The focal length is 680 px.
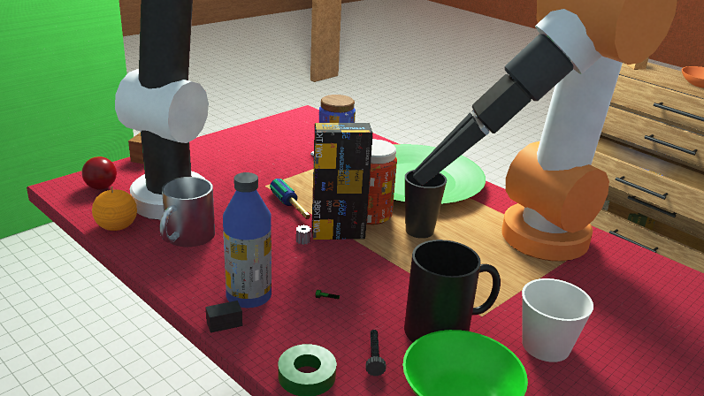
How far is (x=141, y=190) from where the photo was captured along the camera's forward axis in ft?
3.65

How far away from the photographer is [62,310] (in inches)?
72.59

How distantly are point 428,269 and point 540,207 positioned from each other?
0.25 meters

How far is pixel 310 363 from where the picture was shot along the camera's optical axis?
81.7 centimetres

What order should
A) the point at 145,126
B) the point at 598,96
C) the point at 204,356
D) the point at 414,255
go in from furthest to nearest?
1. the point at 204,356
2. the point at 145,126
3. the point at 598,96
4. the point at 414,255

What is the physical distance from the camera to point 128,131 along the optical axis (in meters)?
2.32

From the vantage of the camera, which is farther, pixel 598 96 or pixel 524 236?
pixel 524 236

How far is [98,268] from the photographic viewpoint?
2.03 m

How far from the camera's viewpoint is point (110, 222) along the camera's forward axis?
3.391 feet

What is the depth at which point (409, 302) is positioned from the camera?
33.68 inches

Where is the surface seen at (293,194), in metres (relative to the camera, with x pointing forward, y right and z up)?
(1.151, -0.099, 0.007)

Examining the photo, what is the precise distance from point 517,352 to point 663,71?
166.7 cm

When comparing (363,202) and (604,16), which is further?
(363,202)

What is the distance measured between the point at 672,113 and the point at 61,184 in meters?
1.76

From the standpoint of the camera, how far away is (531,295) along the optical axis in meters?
0.87

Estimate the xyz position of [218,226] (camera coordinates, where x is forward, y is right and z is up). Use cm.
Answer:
(109.2, -21.5, -4.6)

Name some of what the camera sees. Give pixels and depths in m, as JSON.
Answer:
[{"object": "block", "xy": [224, 316], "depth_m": 0.860}, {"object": "bottle", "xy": [248, 244], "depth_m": 0.865}, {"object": "bowl", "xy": [464, 375], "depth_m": 0.814}, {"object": "cup", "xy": [423, 204], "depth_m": 1.056}]

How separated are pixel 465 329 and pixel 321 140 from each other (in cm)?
34.0
